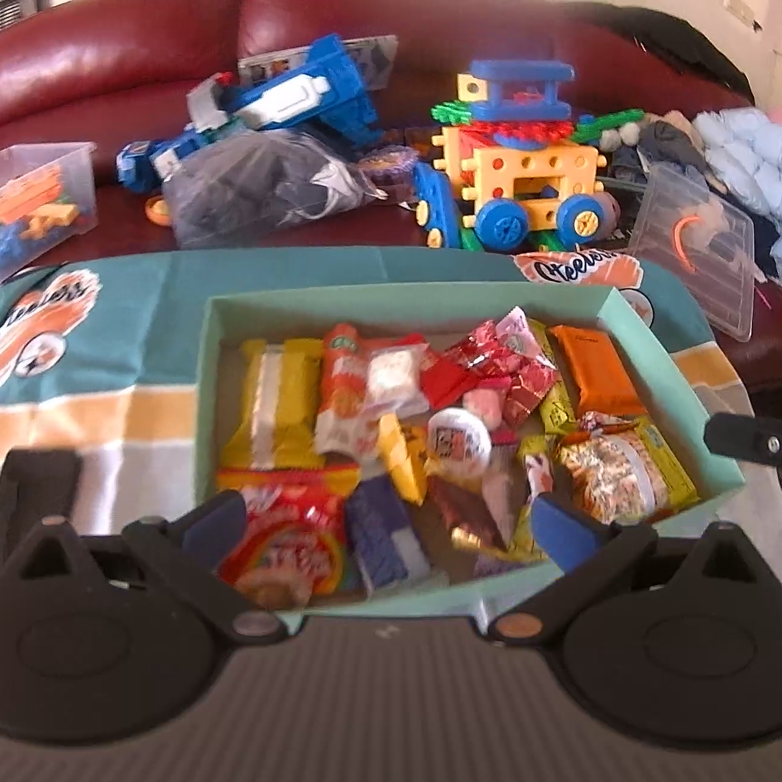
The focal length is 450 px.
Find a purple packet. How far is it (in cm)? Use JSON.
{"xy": [384, 536], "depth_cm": 25.3}
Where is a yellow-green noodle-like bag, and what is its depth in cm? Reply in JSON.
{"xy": [622, 468], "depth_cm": 26.0}
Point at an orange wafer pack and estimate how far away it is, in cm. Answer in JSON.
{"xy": [598, 366], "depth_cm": 36.3}
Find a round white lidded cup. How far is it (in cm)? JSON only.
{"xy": [459, 441], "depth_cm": 28.8}
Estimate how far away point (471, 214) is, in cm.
54.8
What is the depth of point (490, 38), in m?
0.746
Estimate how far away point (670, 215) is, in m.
0.732
